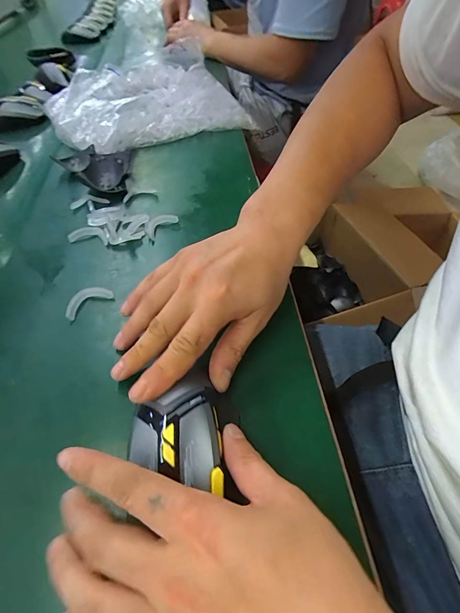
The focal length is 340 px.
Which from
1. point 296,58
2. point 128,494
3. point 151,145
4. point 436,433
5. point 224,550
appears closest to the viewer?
point 224,550

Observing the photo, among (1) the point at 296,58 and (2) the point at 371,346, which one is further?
(1) the point at 296,58

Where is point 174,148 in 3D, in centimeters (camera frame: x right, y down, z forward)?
(-8.9, -25.4, 54.2)

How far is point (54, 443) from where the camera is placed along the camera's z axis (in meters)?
0.754

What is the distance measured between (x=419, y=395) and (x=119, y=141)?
1.701 feet

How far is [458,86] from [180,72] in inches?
21.94

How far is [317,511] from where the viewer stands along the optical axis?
0.182m

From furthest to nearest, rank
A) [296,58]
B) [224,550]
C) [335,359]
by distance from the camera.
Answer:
[296,58]
[335,359]
[224,550]

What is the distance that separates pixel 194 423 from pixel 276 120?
33.81 inches

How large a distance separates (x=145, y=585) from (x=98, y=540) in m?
0.035

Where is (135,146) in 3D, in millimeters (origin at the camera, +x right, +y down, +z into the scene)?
(-149, -251, 527)

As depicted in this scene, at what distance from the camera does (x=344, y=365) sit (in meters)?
0.408

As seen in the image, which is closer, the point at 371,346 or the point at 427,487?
the point at 427,487

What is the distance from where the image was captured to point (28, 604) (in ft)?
2.077

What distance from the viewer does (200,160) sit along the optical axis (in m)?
0.517

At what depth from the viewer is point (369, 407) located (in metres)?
0.347

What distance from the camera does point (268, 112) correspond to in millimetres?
850

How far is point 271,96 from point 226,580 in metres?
0.979

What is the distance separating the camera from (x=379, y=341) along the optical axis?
0.428m

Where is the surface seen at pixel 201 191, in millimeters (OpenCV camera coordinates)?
(-39, -158, 460)

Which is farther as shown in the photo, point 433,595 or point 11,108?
point 11,108

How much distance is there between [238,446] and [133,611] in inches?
3.85

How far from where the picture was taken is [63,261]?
1.191ft
